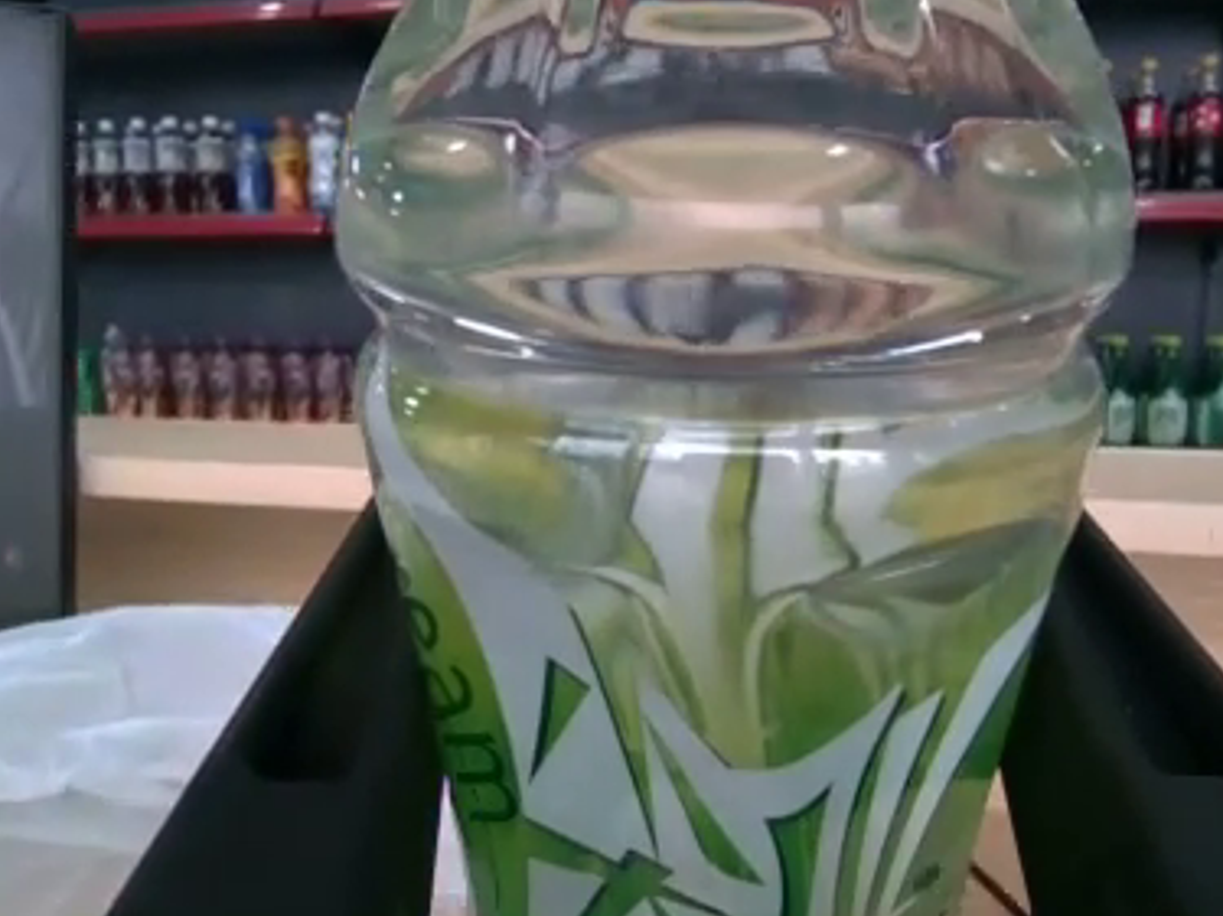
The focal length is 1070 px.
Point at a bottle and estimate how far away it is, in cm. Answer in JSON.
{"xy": [578, 431], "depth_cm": 7.4}
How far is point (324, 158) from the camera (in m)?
1.776
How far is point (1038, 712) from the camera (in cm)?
9.6
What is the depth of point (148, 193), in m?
1.781
